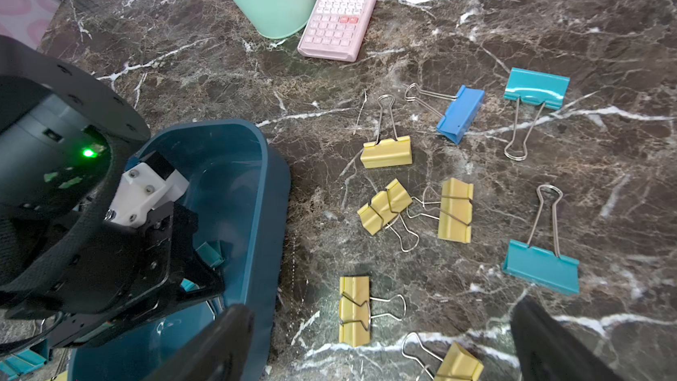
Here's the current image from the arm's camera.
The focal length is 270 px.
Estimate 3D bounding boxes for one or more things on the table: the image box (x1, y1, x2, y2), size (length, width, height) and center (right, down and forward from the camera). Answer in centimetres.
1. blue binder clip: [502, 184, 579, 295]; [7.3, 5.1, 1.8]; [17.0, 3.6, 20.8] cm
2. yellow binder clip: [339, 276, 407, 348]; [5.8, 4.9, 2.7]; [2.8, 9.4, 24.5] cm
3. yellow binder clip: [406, 178, 474, 243]; [5.5, 4.9, 2.2]; [9.4, 1.4, 24.2] cm
4. yellow binder clip: [357, 179, 419, 253]; [5.5, 5.0, 2.3]; [5.1, 2.4, 25.7] cm
5. blue binder clip: [504, 68, 570, 161]; [7.6, 5.0, 1.9]; [17.9, -6.6, 23.0] cm
6. blue binder clip: [404, 83, 485, 144]; [8.2, 5.3, 1.9]; [10.6, -8.8, 26.5] cm
7. yellow binder clip: [360, 94, 412, 169]; [6.8, 5.0, 1.9]; [4.9, -5.7, 28.1] cm

